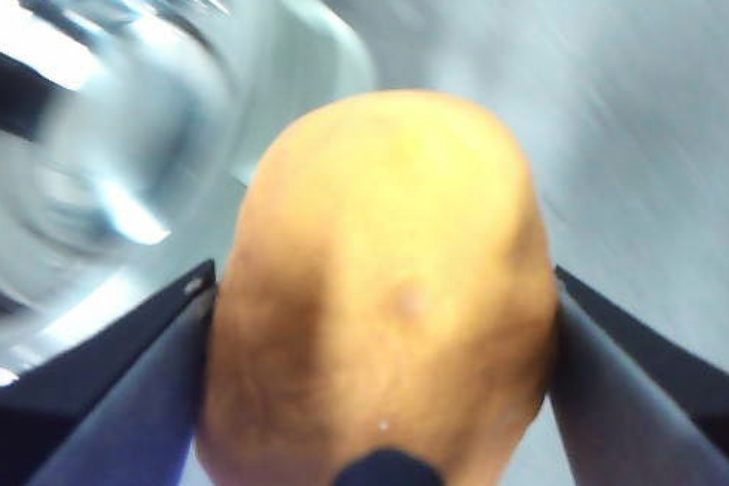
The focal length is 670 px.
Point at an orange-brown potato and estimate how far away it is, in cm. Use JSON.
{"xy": [387, 302], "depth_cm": 8.7}
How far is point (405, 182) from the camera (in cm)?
9.5
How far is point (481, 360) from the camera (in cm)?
9.0
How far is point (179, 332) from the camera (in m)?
0.102
